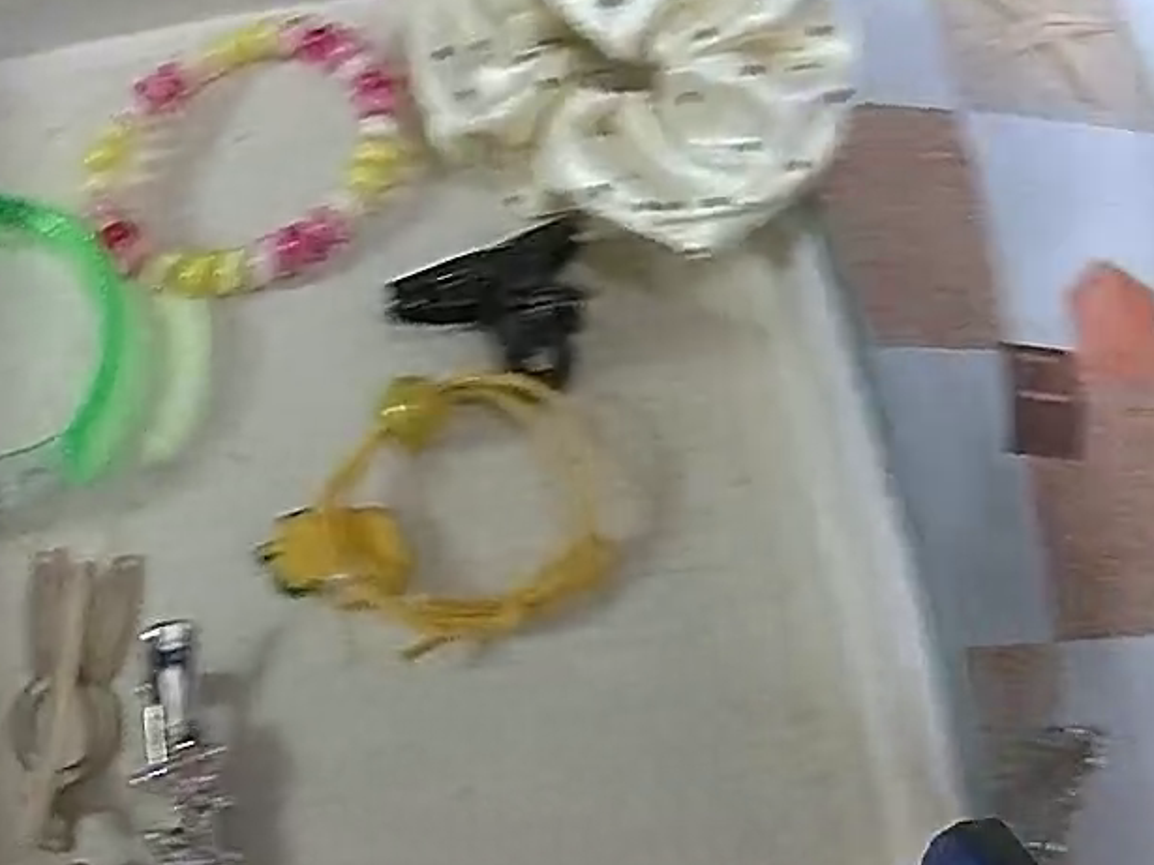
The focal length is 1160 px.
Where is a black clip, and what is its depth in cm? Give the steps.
Position in the image: (501, 306)
Opposite edges: (387, 302), (582, 302)
Apparent span = 582 - 387 = 195 px
Real span ≈ 3.6 cm
Depth = focal length * real span / apparent span = 1160 * 3.6 / 195 = 21.4 cm
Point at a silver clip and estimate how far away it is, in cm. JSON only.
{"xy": [201, 841], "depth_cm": 19.4}
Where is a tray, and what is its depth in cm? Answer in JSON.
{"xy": [905, 522], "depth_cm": 18.6}
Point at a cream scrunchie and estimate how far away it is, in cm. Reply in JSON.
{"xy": [633, 62], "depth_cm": 20.9}
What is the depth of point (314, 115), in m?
0.242
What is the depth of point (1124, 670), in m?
0.207
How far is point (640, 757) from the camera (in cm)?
20.0
